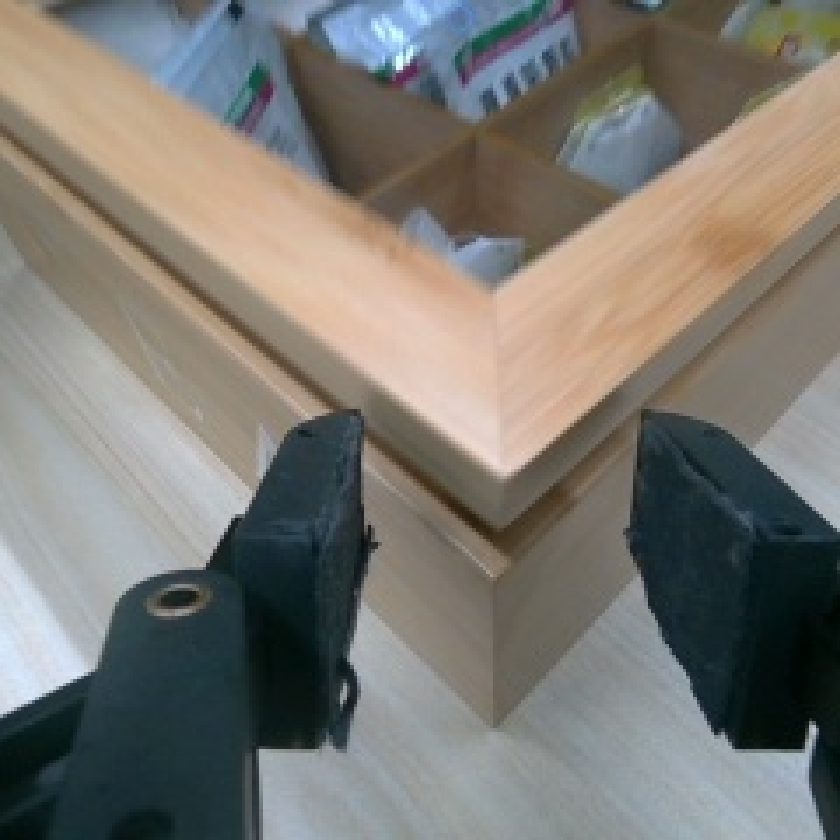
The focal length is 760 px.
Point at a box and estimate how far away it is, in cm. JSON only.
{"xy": [246, 278], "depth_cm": 10.3}
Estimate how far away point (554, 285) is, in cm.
10.0
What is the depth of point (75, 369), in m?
0.24
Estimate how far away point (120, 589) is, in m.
0.19
